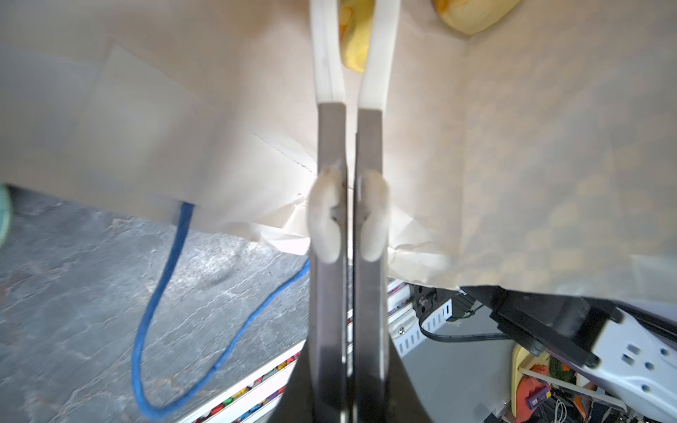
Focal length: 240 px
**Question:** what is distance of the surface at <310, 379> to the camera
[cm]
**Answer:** 6.8cm

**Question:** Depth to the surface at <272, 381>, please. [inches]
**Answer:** 10.2in

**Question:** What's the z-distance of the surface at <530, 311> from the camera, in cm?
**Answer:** 24.3cm

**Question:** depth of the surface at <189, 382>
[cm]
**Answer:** 21.4cm

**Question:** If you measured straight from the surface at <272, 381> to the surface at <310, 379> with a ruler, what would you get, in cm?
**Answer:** 24.1cm

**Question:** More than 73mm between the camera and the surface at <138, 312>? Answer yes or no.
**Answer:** Yes

